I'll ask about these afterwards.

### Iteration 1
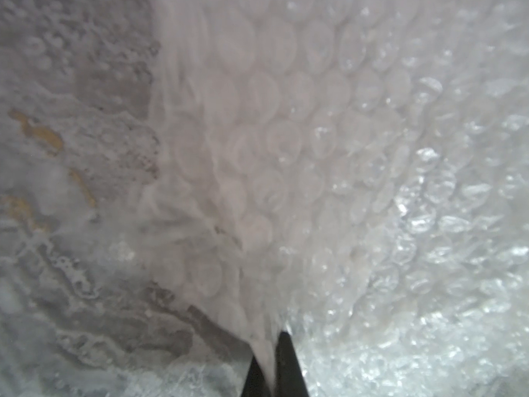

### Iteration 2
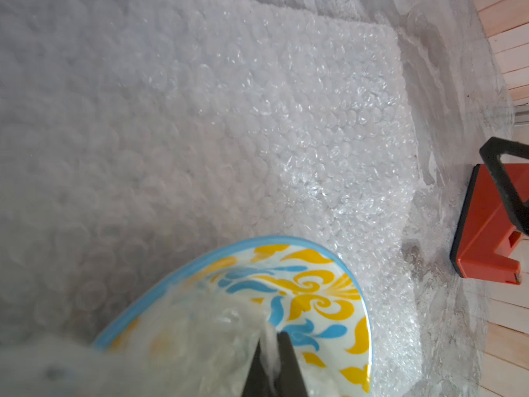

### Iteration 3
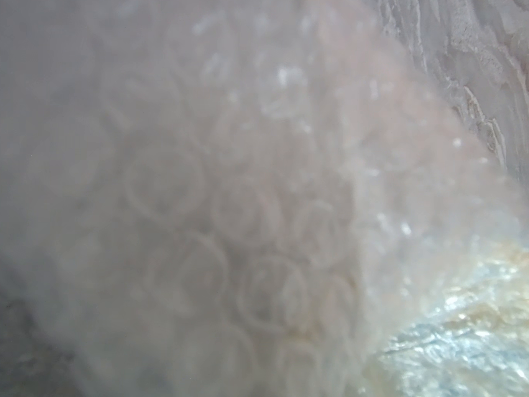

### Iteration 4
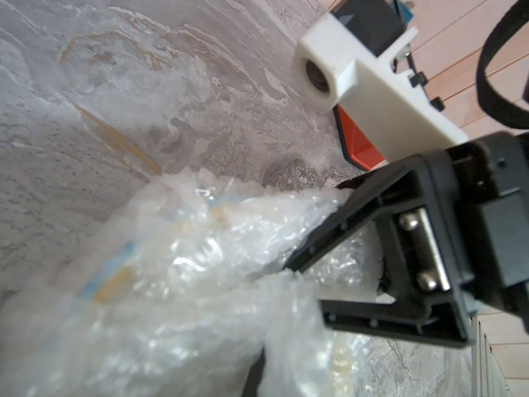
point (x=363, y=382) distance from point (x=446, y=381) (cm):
21.0
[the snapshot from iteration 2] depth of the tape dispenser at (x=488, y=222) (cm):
31.0
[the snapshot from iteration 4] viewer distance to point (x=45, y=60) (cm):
12.6
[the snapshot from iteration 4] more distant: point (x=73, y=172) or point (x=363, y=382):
point (x=363, y=382)
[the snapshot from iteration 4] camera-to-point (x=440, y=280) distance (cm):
8.5
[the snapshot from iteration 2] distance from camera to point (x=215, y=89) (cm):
11.6
